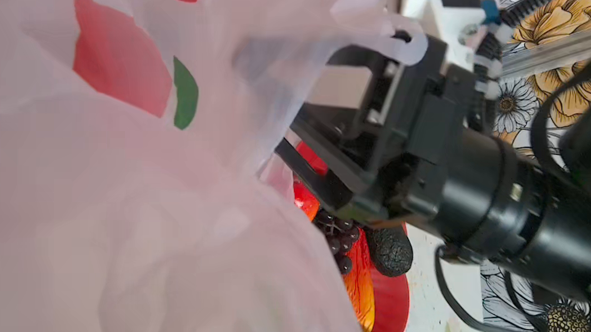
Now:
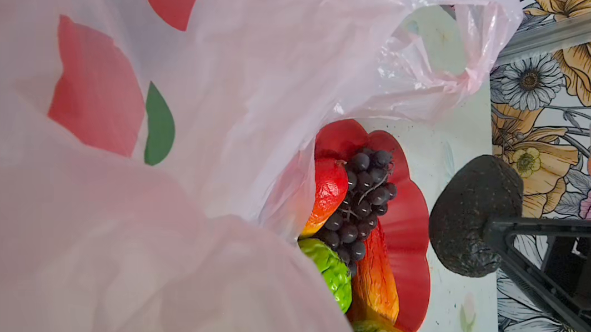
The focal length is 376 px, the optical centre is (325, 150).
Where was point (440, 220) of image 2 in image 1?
moved
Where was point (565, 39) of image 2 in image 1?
[537, 65]
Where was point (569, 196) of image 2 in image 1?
hidden
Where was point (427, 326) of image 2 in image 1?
out of view
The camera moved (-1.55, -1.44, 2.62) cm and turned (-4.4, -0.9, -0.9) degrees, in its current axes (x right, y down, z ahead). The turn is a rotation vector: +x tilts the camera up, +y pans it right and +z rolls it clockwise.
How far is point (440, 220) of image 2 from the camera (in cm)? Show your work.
Same point in image 1: it moved, so can't triangulate
Estimated depth ≈ 26.1 cm
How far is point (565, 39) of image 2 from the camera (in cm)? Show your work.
Same point in image 1: (537, 65)
Lens distortion: small, but non-square pixels can throw off triangulation
Estimated depth ≈ 76.6 cm
